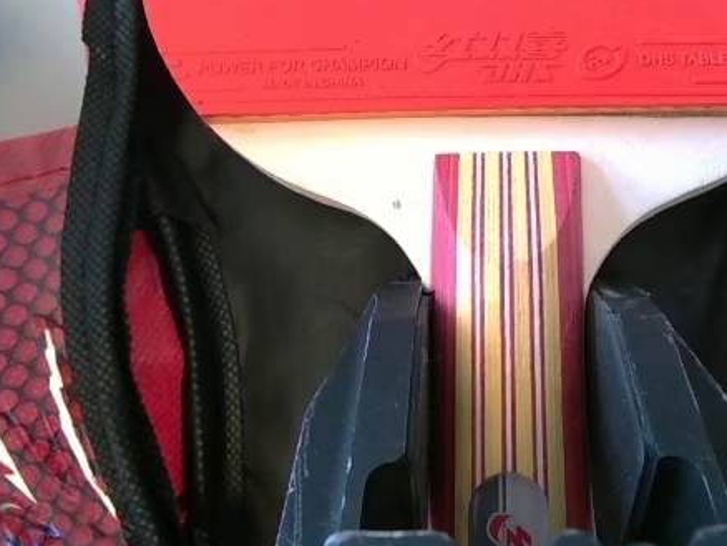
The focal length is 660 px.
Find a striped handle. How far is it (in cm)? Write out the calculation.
Position in the image: (507, 219)
Edge pixels: (437, 357), (582, 352)
Size in the image = √((582 − 437)² + (357 − 352)²) = 145 px
True size ≈ 2.5 cm
Depth = focal length × true size / size in the image = 660 × 2.5 / 145 = 11.4 cm
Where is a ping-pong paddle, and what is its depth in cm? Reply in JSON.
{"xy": [397, 32], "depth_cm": 12.5}
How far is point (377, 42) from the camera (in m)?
0.12
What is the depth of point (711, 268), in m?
0.14
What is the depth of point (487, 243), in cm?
11.5
